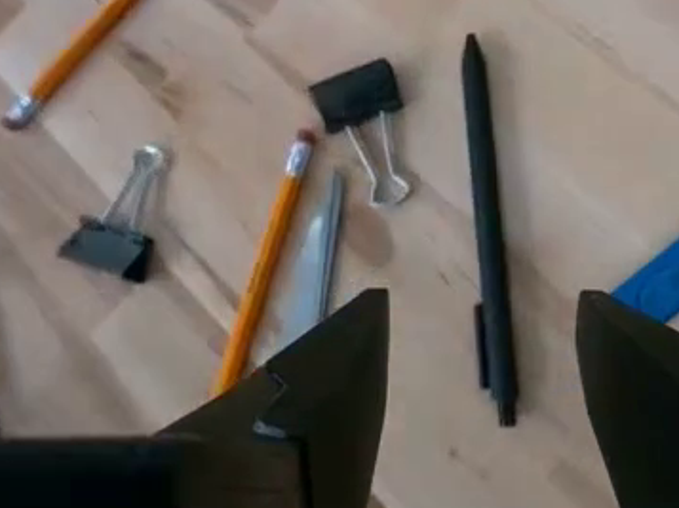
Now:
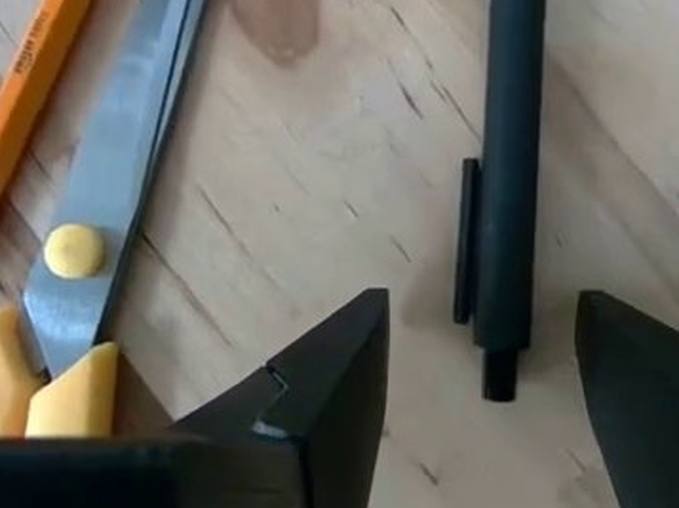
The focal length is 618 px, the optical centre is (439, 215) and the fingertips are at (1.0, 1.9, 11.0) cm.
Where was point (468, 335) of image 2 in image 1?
[489, 394]
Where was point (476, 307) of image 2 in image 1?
[489, 376]
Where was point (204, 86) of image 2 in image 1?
[339, 282]
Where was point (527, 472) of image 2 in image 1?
[529, 465]
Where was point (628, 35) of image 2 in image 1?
[548, 231]
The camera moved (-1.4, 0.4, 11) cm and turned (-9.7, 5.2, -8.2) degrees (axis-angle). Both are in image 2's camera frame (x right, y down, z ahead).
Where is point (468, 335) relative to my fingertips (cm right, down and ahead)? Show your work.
Match in image 1: (489, 394)
Lens distortion: small
With the camera's turn undone = (489, 394) rotated by (9.7, -5.2, 8.2) degrees = (414, 286)
Shift in x = 414 − 468 = -54 px
Pixels from centre = 414 − 439 = -25 px
Depth = (focal length × move right − pixels from centre × move ahead) / shift = (618 × (-1.4) − (-25) × 11) / (-54) = (-865.2 − (-275)) / (-54) = -590.2 / (-54) = 10.9 cm
Right of the camera = (x − centre x) × depth / focal length = (468 − 439) × 10.9 / 618 = 0.5 cm
Down from the camera = (y − centre y) × depth / focal length = (335 − 215) × 10.9 / 618 = 2.1 cm
From the fingertips = (right, down, depth) − fingertips = (0.5, 2.1, 10.9) − (1.0, 1.9, 11.0) = (-0.5, 0.2, -0.1) cm
Would closing now pinch that exact spot? yes
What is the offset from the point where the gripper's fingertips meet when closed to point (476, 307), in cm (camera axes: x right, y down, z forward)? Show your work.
Match in image 1: (489, 376)
Lens distortion: small
With the camera's turn undone = (489, 376) rotated by (9.7, -5.2, 8.2) degrees = (417, 269)
Shift in x = 417 − 476 = -59 px
Pixels from centre = 417 − 439 = -22 px
Depth = (focal length × move right − pixels from centre × move ahead) / shift = (618 × (-1.4) − (-22) × 11) / (-59) = (-865.2 − (-242)) / (-59) = -623.2 / (-59) = 10.6 cm
Right of the camera = (x − centre x) × depth / focal length = (476 − 439) × 10.6 / 618 = 0.6 cm
Down from the camera = (y − centre y) × depth / focal length = (307 − 215) × 10.6 / 618 = 1.6 cm
From the fingertips = (right, down, depth) − fingertips = (0.6, 1.6, 10.6) − (1.0, 1.9, 11.0) = (-0.4, -0.3, -0.4) cm
Would closing now pinch that exact spot? yes
